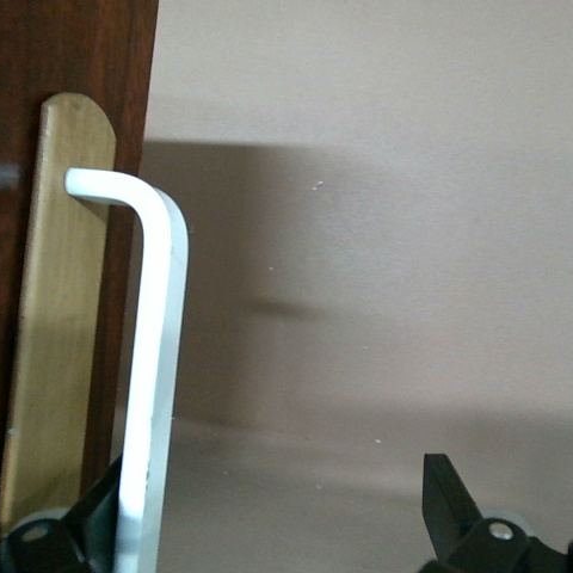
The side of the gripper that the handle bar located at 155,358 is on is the left.
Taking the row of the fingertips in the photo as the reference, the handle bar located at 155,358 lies above it.
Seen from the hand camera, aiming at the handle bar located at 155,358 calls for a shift up.
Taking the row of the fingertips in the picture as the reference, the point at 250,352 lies above it.
